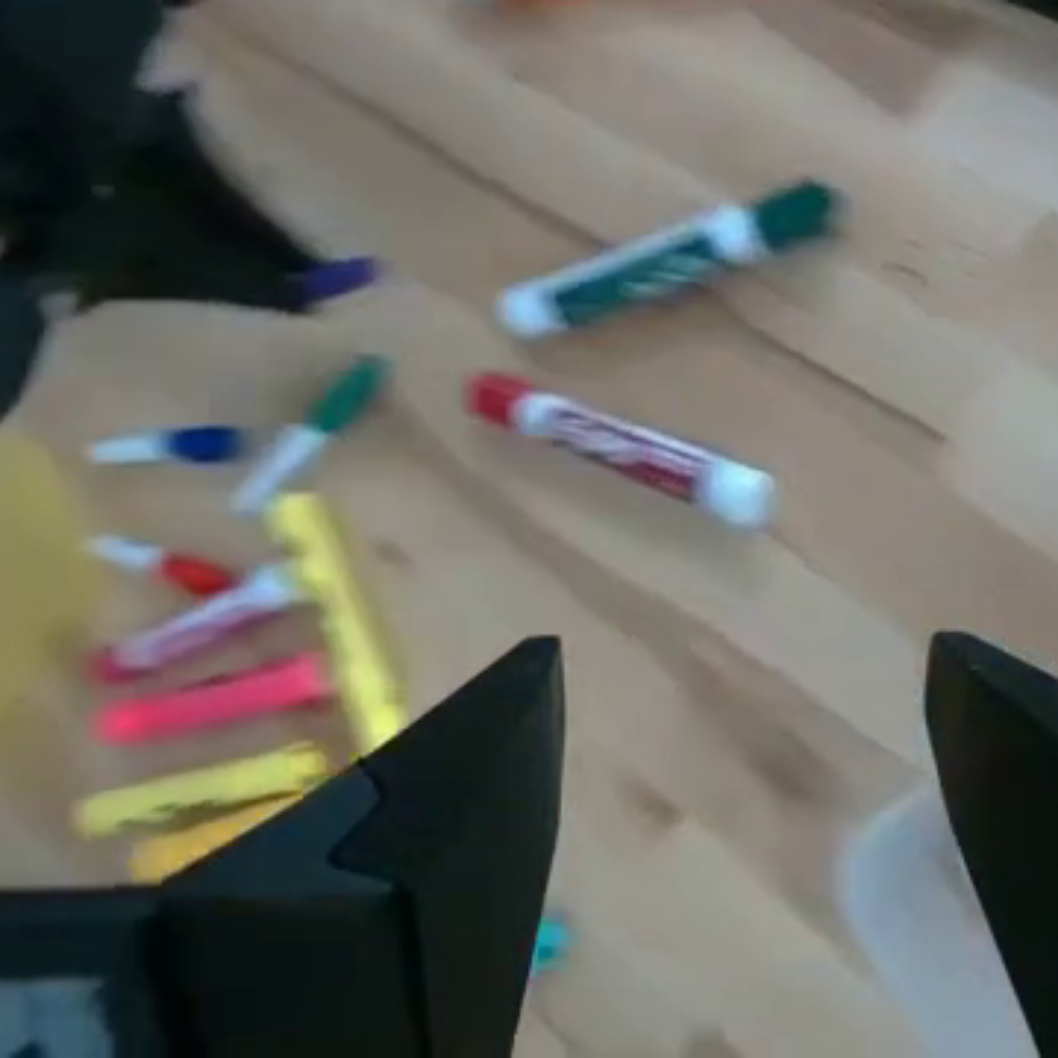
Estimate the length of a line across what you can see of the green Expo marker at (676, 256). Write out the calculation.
Real size: about 12.3 cm
Edge pixels: (504, 321), (837, 197)
Size in pixels = sqrt((837 - 504)^2 + (321 - 197)^2) = 355 px
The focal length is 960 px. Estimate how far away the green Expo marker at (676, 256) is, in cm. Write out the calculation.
Distance = focal length * real size / size in pixels = 960 * 12.3 / 355 = 33.3 cm
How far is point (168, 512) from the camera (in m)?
0.423
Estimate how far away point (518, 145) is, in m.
0.373
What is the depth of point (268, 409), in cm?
40.7
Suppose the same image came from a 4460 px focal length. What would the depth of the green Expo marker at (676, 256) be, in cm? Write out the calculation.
Distance = focal length * real size / size in pixels = 4460 * 12.3 / 355 = 154.5 cm
